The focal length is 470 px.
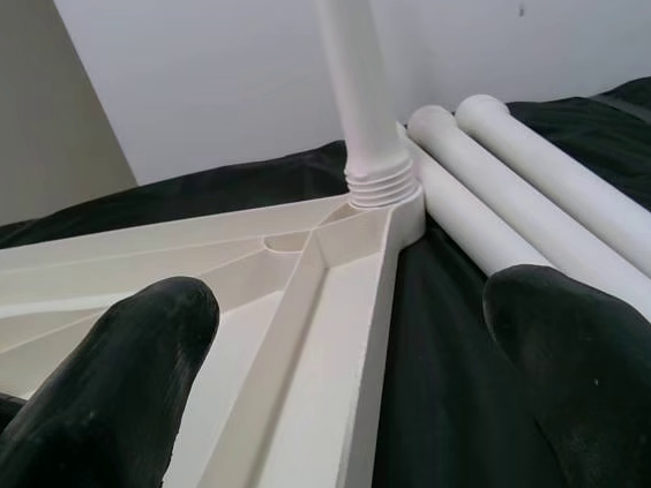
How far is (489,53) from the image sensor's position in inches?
19.89

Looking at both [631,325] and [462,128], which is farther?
[462,128]

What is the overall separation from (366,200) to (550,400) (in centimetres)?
26.5

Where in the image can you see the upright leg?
(356, 76)

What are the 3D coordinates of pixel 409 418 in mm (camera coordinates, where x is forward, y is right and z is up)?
(202, 36, -75)

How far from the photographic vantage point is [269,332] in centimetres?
24.3

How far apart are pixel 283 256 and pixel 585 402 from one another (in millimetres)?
267

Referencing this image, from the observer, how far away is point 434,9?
49.5cm

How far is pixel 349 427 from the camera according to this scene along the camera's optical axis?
0.176 m

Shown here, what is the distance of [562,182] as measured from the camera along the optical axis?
314mm

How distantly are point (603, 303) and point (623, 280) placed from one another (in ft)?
0.574

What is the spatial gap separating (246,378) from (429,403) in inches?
3.29

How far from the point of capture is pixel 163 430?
0.074 metres

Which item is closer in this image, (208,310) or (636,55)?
(208,310)

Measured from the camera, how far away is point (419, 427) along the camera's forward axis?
19.7 centimetres

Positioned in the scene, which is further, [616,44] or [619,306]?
[616,44]

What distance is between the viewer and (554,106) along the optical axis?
0.508m

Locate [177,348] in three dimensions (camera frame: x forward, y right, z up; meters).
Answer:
(0.080, -0.026, -0.018)
